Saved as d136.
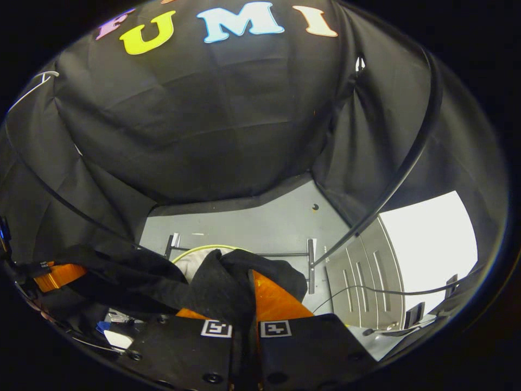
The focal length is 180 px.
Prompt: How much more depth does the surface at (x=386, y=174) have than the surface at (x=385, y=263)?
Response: It's 0.379 metres farther away.

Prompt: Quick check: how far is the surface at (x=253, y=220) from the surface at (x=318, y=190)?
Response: Estimated: 0.439 metres.

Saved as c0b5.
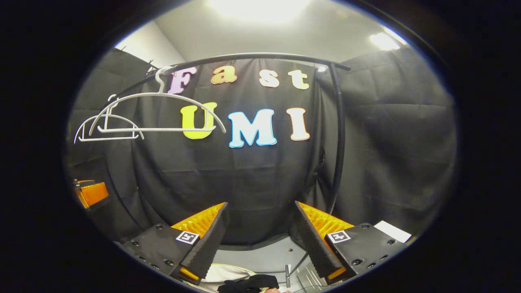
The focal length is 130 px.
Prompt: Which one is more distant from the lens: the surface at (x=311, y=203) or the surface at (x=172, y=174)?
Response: That's the surface at (x=311, y=203).

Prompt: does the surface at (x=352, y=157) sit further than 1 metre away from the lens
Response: no

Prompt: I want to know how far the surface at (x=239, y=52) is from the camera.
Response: 0.212 metres.

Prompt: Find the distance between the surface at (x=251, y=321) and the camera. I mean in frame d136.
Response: Somewhere near 0.072 metres.

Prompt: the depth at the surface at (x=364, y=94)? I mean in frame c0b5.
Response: Somewhere near 0.591 metres.

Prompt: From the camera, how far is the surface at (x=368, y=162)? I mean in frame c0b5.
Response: About 0.583 metres.

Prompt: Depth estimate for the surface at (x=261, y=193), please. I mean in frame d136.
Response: Roughly 1.027 metres from the viewpoint.

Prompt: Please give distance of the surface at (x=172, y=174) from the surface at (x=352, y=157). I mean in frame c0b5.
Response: My estimate is 1.240 metres.

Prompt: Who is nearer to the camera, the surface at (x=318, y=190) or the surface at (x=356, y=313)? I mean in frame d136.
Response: The surface at (x=356, y=313) is closer to the camera.

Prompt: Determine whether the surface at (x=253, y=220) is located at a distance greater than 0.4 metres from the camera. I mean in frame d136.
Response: yes

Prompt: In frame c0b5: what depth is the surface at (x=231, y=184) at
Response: About 0.844 metres from the camera.

